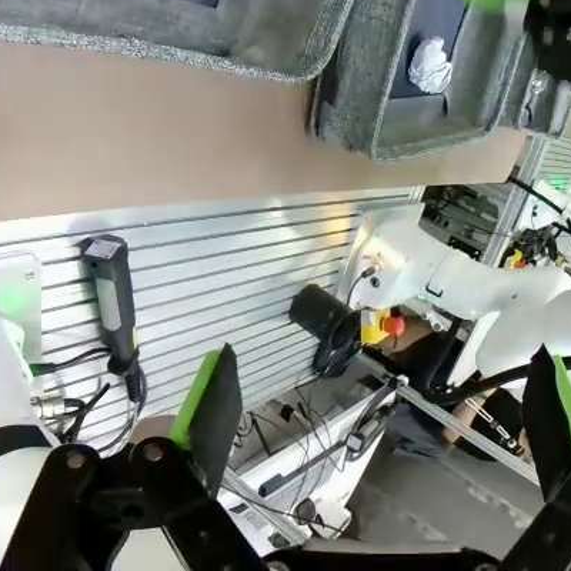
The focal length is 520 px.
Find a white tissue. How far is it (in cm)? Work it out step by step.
Pixel: (430, 67)
Endpoints: (413, 58), (451, 71)
Span in pixels = sqrt((451 - 413)^2 + (71 - 58)^2) = 40 px
Physical span: about 4.5 cm
Depth = focal length * physical span / span in pixels = 520 * 4.5 / 40 = 58.5 cm
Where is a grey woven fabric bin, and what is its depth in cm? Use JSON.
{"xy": [274, 22], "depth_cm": 35.7}
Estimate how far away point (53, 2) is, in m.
0.27
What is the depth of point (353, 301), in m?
1.08
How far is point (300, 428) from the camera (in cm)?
108.2
